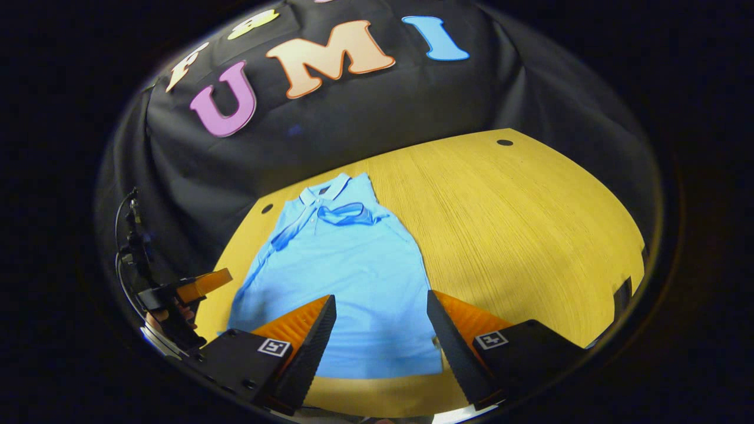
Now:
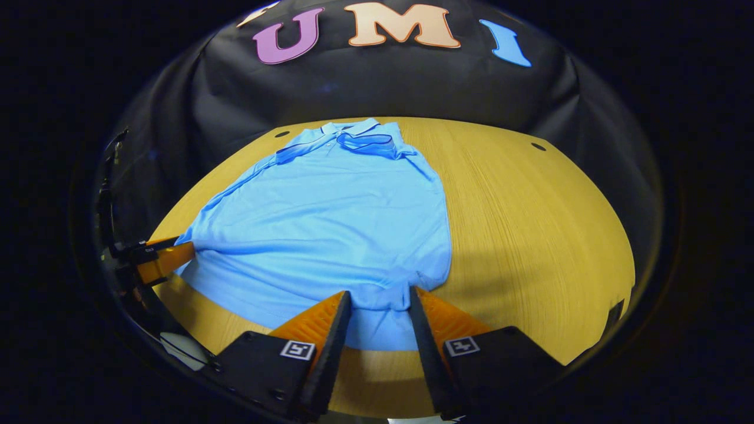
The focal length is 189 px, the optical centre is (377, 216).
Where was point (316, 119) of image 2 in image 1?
[292, 181]
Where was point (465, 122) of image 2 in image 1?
[428, 141]
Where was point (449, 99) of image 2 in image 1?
[404, 125]
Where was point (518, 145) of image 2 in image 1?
[483, 152]
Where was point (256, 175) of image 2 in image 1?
[263, 265]
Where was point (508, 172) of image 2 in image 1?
[480, 198]
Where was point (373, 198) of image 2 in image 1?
[365, 275]
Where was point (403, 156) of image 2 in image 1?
[379, 220]
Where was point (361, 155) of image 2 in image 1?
[343, 227]
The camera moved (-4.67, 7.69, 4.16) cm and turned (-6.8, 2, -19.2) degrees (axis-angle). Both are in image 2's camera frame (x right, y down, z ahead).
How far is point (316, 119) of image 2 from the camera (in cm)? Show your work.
Match in image 1: (292, 181)
Lens distortion: too large to triangulate
Depth ≈ 58.0 cm
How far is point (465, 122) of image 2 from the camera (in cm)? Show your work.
Match in image 1: (428, 141)
Lens distortion: too large to triangulate
Depth ≈ 51.5 cm
